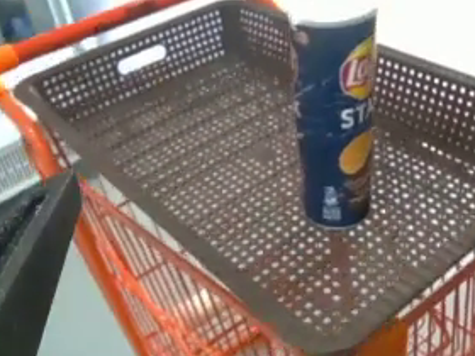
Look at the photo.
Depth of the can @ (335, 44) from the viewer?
0.401 m
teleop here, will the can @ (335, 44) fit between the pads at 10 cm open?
yes
